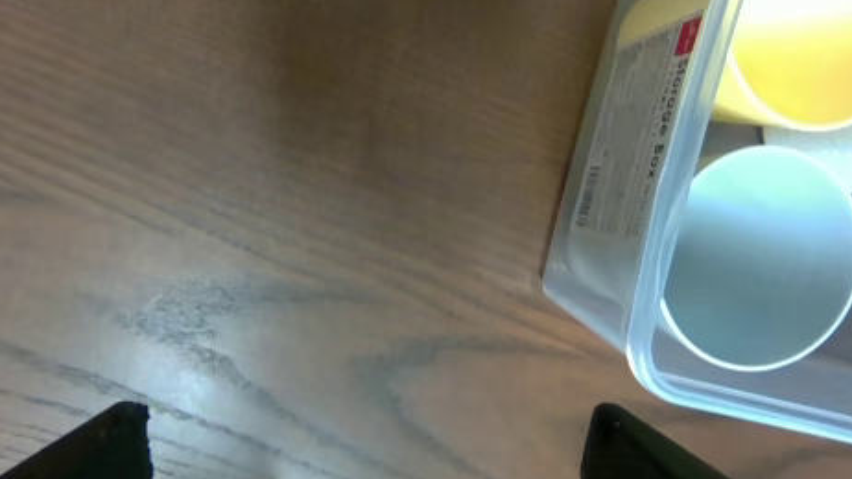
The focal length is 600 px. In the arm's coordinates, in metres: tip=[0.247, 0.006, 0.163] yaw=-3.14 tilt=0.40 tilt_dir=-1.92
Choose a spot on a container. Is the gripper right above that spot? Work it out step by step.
Container: pixel (639, 179)
Going straight down, the gripper lands at: (299, 267)
Error right in the image ≈ 0.112 m
Error up in the image ≈ 0.041 m
Image right, in the arm's axes = (cos(yaw), sin(yaw)) = (cos(-3.14), sin(-3.14)) = (-1.000, -0.002)
Image up, in the arm's axes = (-sin(yaw), cos(yaw)) = (0.002, -1.000)
Move = error right × image right + error up × image up = 0.112 × (-1.000, -0.002) + 0.041 × (0.002, -1.000) = (-0.112, -0.041) m
Goal = tip + move = (0.247, 0.006) + (-0.112, -0.041) = (0.135, -0.035) m
Distance to move = √((-0.112)² + (-0.041)²) = 0.119 m
Lined up (within 0.02 m)? 0.119 ≥ 0.02, so no
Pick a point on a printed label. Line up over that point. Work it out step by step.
Printed label: pixel (639, 111)
Going straight down, the gripper lands at: (299, 267)
Error right in the image ≈ 0.120 m
Error up in the image ≈ 0.066 m
Image right, in the arm's axes = (cos(yaw), sin(yaw)) = (cos(-3.14), sin(-3.14)) = (-1.000, -0.002)
Image up, in the arm's axes = (-sin(yaw), cos(yaw)) = (0.002, -1.000)
Move = error right × image right + error up × image up = 0.120 × (-1.000, -0.002) + 0.066 × (0.002, -1.000) = (-0.120, -0.066) m
Goal = tip + move = (0.247, 0.006) + (-0.120, -0.066) = (0.127, -0.060) m
Distance to move = √((-0.120)² + (-0.066)²) = 0.137 m
Lined up before the move (within 0.02 m)? 0.137 ≥ 0.02, so no
